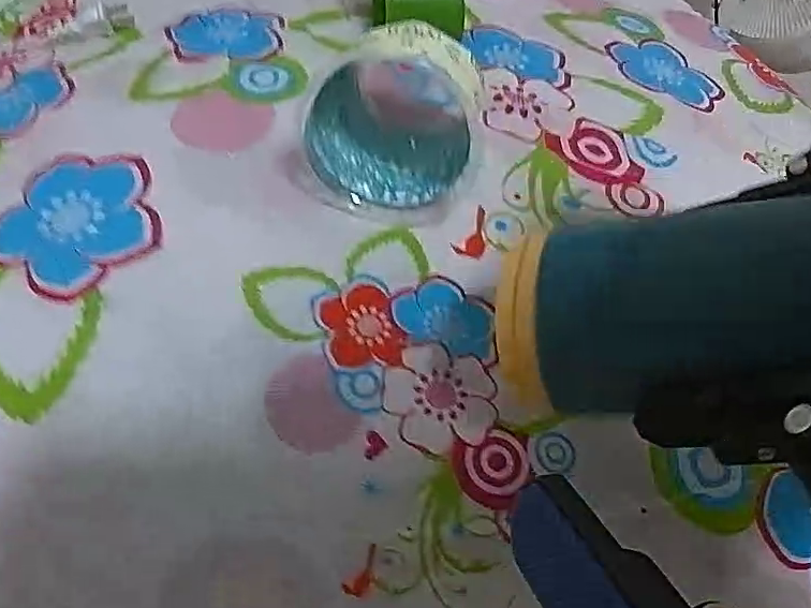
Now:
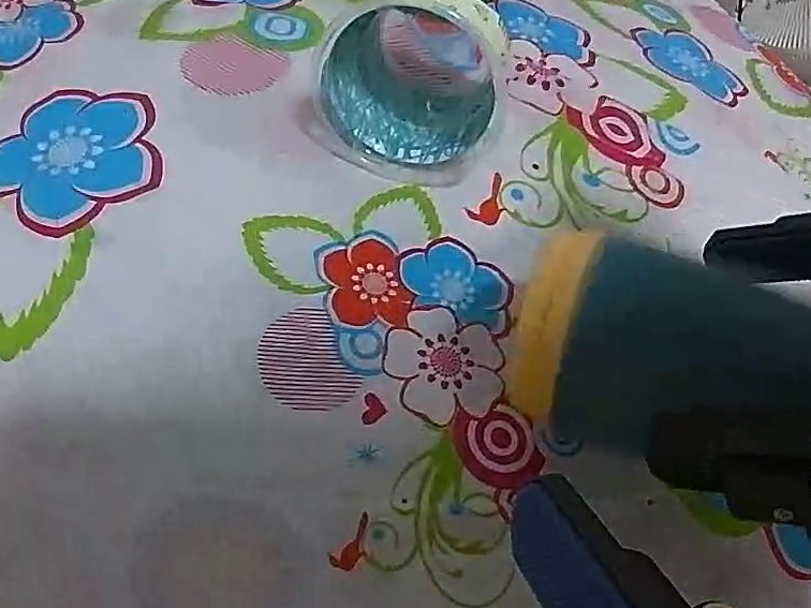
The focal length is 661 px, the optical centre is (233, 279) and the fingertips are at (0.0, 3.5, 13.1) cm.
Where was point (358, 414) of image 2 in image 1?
[361, 451]
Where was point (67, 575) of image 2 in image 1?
out of view
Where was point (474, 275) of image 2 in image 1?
[463, 308]
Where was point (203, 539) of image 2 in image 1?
[224, 577]
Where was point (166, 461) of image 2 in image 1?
[185, 506]
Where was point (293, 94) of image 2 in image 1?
[279, 147]
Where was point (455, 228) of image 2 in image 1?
[442, 266]
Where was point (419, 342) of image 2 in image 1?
[415, 378]
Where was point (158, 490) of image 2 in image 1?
[179, 533]
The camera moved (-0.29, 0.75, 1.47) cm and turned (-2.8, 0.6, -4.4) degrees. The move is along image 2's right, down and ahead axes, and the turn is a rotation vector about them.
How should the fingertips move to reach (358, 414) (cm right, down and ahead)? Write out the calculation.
Same point in image 1: (361, 451)
Lens distortion: small
With the camera's turn undone = (361, 451) rotated by (2.8, -0.6, 4.4) degrees = (340, 426)
Parallax in x = 340 − 358 = -18 px
Pixels from centre = 340 − 233 = 107 px
Depth = (focal length × move right − pixels from centre × move ahead) / parallax = (661 × (-0.29) − 107 × 1.47) / (-18) = (-191.69 − 157.29) / (-18) = -348.98 / (-18) = 19.4 cm
Right of the camera ≈ 3.8 cm
Down from the camera ≈ 4.1 cm
Offset = (right, down, depth) − fingertips = (3.8, 4.1, 19.4) − (0.0, 3.5, 13.1) = (3.8, 0.6, 6.3) cm
Would closing now pinch that exact spot? no
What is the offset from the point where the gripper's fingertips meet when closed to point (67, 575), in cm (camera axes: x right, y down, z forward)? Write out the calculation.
Same point in image 1: out of view, so can't triangulate
Depth ≈ 16.5 cm
Right of the camera ≈ -4.6 cm
Down from the camera ≈ 8.1 cm
Offset = (right, down, depth) − fingertips = (-4.6, 8.1, 16.5) − (0.0, 3.5, 13.1) = (-4.6, 4.6, 3.4) cm
Would closing now pinch that exact spot? no
